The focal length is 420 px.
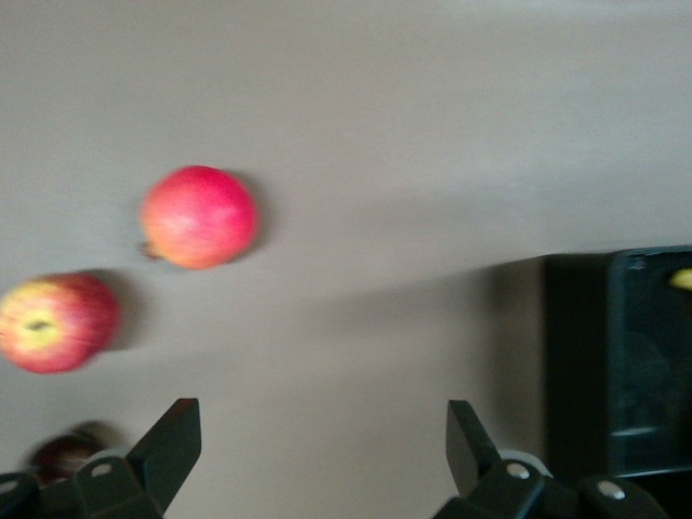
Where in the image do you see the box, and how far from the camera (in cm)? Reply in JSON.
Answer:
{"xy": [631, 357], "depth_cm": 39.5}

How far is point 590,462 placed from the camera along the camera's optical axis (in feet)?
1.043

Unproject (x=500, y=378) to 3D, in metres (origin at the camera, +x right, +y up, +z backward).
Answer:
(0.139, -0.106, -0.386)

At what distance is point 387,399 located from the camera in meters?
0.376

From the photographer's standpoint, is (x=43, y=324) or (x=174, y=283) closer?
(x=43, y=324)

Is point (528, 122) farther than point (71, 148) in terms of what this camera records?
Yes

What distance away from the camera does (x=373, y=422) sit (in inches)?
14.82

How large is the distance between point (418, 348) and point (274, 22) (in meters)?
0.303

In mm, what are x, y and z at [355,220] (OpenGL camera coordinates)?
(5, 38, -361)

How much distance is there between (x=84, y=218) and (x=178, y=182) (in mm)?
115

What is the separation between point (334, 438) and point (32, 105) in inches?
14.57

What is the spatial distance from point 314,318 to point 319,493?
0.528ft

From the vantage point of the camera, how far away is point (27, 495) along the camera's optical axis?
95 mm

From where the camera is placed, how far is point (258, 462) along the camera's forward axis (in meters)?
0.368

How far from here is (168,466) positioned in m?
0.125

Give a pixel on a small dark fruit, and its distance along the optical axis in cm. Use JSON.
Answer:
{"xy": [66, 454], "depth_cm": 30.9}

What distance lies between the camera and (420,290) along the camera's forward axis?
0.372m

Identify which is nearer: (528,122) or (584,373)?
(584,373)

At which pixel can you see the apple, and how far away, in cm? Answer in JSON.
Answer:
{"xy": [55, 322], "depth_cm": 28.4}

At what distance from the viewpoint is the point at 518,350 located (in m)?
0.386
